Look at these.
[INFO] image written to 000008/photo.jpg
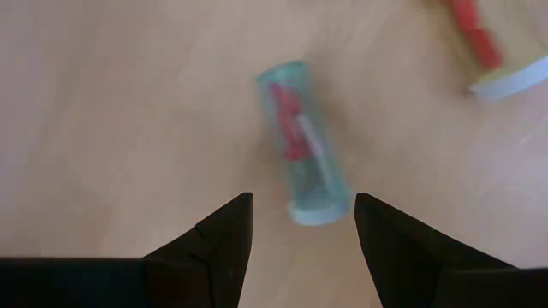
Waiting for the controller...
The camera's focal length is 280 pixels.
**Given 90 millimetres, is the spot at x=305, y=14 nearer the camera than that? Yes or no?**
no

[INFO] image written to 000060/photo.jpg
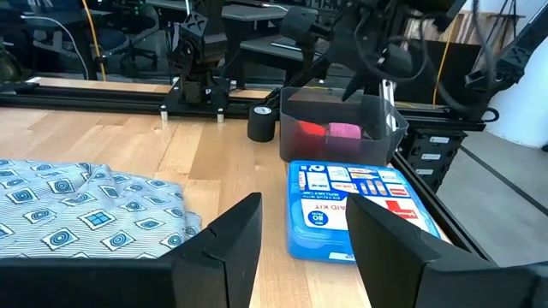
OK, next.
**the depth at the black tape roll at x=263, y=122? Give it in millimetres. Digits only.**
475

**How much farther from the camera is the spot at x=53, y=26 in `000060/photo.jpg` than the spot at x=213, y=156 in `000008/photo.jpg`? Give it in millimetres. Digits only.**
1344

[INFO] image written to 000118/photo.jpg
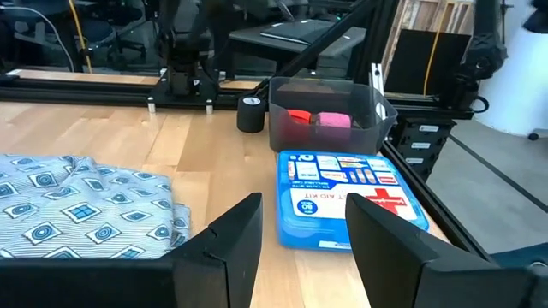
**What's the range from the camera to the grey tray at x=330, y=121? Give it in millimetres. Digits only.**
443

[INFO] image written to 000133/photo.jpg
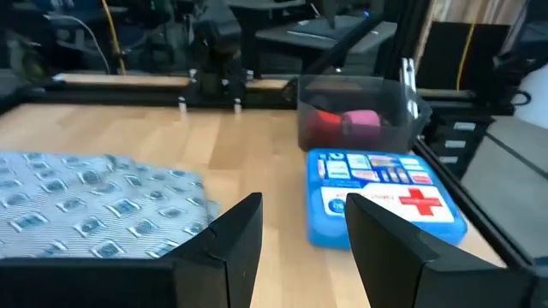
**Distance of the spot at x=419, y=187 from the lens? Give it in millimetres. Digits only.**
309

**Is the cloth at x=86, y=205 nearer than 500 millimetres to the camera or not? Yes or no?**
yes

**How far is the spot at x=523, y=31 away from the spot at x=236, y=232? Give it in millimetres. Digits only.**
652

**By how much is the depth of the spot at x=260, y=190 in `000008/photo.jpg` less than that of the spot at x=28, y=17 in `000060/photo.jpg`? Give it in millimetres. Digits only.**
1345

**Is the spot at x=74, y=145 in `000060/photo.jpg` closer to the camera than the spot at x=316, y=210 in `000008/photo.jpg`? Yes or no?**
no

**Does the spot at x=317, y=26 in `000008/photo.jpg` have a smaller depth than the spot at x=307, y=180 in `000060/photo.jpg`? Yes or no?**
yes

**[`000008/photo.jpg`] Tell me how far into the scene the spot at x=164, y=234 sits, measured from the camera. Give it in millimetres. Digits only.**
138

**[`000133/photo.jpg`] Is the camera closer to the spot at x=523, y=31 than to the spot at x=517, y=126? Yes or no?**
yes

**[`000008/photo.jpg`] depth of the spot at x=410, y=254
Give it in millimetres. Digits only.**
69

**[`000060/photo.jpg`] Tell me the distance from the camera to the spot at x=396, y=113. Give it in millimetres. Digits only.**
458

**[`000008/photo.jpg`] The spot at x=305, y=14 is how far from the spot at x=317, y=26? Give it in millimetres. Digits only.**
7

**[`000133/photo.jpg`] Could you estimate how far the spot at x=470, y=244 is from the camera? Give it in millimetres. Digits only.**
305

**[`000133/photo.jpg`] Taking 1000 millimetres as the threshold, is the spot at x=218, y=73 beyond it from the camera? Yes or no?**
no

